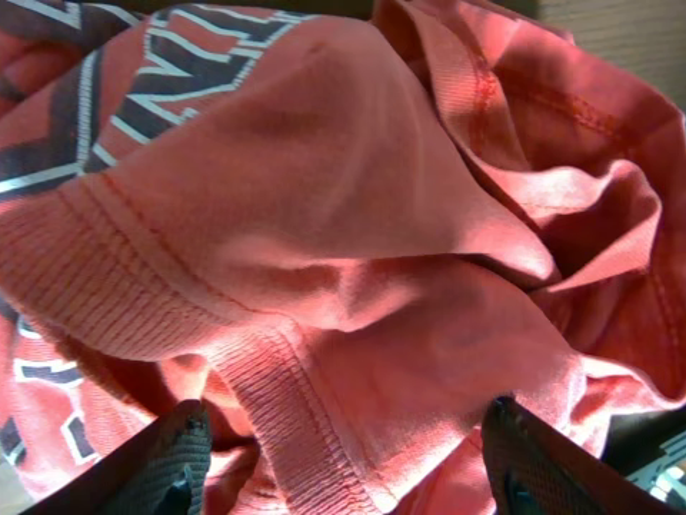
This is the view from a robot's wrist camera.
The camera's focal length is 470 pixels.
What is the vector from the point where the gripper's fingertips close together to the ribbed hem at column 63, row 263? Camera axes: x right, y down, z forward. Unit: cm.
(-3.9, -3.3, -3.0)
